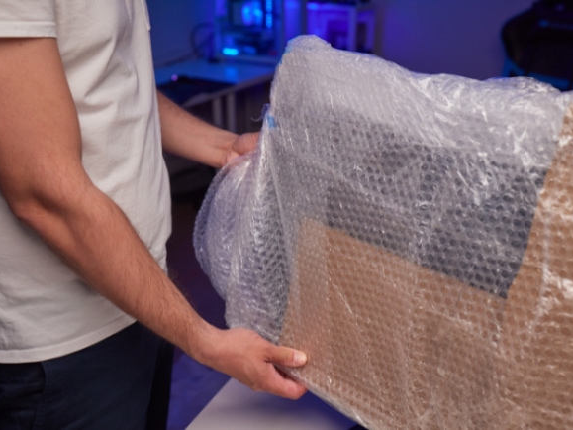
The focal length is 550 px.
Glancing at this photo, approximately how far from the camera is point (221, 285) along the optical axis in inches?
30.2

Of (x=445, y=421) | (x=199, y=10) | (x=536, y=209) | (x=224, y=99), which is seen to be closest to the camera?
(x=536, y=209)

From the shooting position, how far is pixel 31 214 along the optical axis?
594 millimetres

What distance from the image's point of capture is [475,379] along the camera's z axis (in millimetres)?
527

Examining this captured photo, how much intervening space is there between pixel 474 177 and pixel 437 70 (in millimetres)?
3436

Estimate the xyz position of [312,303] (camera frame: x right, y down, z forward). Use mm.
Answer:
(31, 107, 660)

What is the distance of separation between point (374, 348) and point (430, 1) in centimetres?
340

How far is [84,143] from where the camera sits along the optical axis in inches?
25.9

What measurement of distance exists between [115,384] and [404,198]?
1.63ft

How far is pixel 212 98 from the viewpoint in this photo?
8.49 feet

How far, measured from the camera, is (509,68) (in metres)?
3.02

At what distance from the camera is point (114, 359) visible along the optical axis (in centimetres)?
76

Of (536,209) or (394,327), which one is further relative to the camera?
(394,327)

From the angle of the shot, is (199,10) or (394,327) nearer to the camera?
(394,327)

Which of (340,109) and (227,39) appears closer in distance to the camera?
(340,109)

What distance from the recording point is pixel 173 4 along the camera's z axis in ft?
10.1

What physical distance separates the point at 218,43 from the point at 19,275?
107 inches

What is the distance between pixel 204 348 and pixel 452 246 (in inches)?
12.8

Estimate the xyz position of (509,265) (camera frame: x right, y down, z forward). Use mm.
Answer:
(200, 45, 492)

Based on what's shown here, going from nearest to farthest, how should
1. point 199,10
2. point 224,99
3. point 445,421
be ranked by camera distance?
point 445,421 < point 224,99 < point 199,10

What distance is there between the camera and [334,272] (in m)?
0.63

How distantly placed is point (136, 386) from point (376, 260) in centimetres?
44

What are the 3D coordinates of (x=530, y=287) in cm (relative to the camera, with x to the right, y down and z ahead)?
(21, 6, 48)
